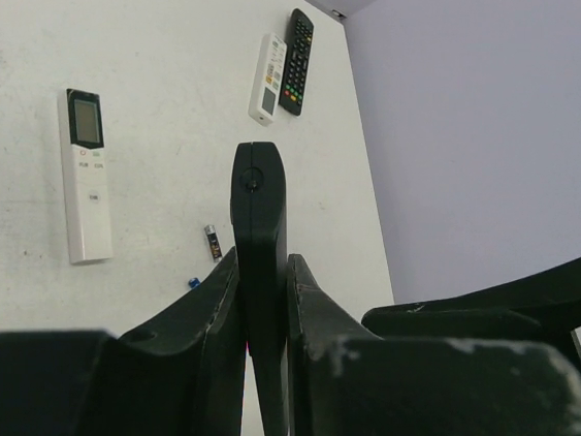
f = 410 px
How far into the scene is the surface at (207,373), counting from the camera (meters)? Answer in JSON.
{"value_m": 0.066}

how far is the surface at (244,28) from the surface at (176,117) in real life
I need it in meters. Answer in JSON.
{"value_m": 0.210}

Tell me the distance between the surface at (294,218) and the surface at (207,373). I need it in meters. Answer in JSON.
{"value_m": 0.520}

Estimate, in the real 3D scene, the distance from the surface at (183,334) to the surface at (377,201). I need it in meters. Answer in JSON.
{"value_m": 0.766}

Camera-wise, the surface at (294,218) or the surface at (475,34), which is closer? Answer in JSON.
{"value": "surface at (294,218)"}

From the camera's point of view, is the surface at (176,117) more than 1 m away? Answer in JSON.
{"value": false}

